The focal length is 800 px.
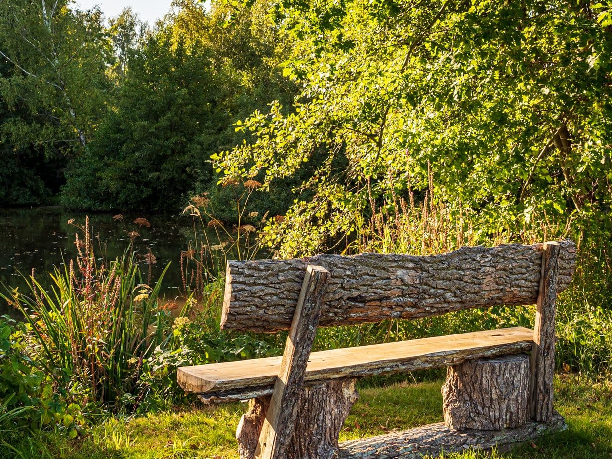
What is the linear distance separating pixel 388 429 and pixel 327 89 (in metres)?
4.57

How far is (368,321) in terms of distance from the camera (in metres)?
3.88

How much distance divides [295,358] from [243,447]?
627mm

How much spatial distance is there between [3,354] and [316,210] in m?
5.16

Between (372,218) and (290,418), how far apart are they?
4739 millimetres

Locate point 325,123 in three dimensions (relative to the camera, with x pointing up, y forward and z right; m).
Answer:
(1.16, 8.62, 0.20)

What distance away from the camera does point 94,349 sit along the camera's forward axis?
17.3ft

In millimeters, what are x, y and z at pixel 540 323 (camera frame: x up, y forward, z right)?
(-480, 4421, 1242)

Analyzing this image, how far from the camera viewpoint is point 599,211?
24.2 feet

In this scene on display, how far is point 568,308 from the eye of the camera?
22.7 ft

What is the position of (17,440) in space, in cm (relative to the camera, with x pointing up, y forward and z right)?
(-99, 388, -137)

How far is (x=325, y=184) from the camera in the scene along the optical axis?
8863 mm

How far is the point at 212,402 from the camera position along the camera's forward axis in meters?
3.87

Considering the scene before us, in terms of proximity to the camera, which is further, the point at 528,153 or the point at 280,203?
the point at 280,203

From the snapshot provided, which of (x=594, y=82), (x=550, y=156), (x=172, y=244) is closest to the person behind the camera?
(x=594, y=82)

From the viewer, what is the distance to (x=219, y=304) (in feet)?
23.3

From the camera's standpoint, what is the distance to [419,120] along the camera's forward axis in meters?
7.14

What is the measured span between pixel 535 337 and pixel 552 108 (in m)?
3.08

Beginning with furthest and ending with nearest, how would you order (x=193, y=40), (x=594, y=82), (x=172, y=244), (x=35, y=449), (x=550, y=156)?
(x=193, y=40)
(x=172, y=244)
(x=550, y=156)
(x=594, y=82)
(x=35, y=449)

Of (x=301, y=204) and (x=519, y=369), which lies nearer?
(x=519, y=369)

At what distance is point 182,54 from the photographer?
26.0 m

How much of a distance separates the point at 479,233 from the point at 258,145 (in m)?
2.84

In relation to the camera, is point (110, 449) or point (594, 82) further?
point (594, 82)
